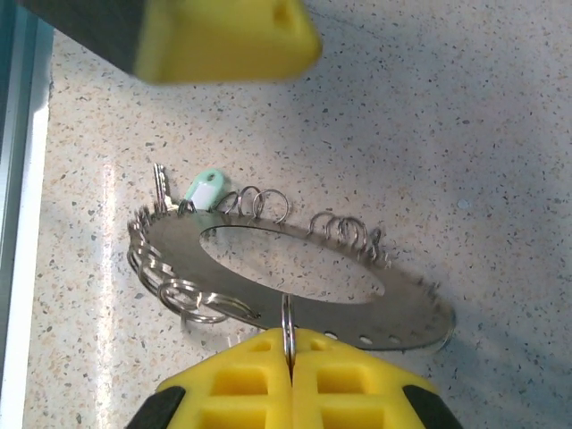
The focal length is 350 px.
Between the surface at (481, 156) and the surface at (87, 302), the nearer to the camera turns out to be the surface at (87, 302).
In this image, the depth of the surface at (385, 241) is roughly 9.1 in.
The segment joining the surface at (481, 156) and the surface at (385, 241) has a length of 3.9 in.
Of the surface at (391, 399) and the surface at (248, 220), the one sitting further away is the surface at (248, 220).
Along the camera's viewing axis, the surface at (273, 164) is 9.4 in out.
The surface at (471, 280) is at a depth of 9.1 in.
